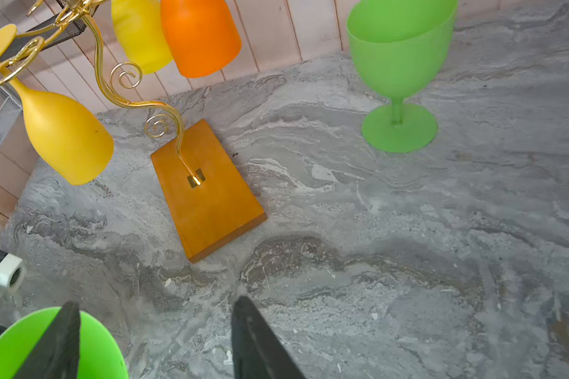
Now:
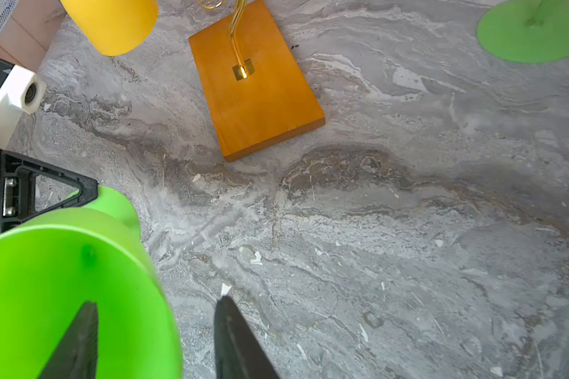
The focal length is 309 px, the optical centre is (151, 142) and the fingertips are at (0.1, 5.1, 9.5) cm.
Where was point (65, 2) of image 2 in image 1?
[38, 150]
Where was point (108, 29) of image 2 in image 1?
[73, 167]
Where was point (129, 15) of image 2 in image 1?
[89, 154]
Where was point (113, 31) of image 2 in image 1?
[77, 168]
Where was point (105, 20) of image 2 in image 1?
[70, 160]
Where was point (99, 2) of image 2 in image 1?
[65, 148]
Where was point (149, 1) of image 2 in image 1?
[106, 140]
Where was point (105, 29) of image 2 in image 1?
[71, 166]
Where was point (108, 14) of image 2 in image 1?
[72, 156]
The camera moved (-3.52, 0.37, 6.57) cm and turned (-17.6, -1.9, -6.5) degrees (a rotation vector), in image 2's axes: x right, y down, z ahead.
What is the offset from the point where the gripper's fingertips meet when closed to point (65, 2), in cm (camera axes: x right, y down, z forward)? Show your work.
In image 1: (38, 150)
Lens distortion: small, but non-square pixels can throw off triangulation
Estimated depth ≈ 27.9 cm
Right of the camera ≈ -7.8 cm
Down from the camera ≈ -11.8 cm
Offset = (right, down, depth) − fingertips = (-7.8, -11.8, 27.9) − (0.1, 5.1, 9.5) = (-7.9, -16.9, 18.4) cm
Between the fingers? no
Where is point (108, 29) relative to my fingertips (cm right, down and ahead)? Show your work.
In image 1: (73, 167)
Lens distortion: small, but non-square pixels can throw off triangulation
Estimated depth ≈ 29.1 cm
Right of the camera ≈ -4.1 cm
Down from the camera ≈ -9.9 cm
Offset = (right, down, depth) − fingertips = (-4.1, -9.9, 29.1) − (0.1, 5.1, 9.5) = (-4.2, -15.0, 19.6) cm
Between the fingers? no
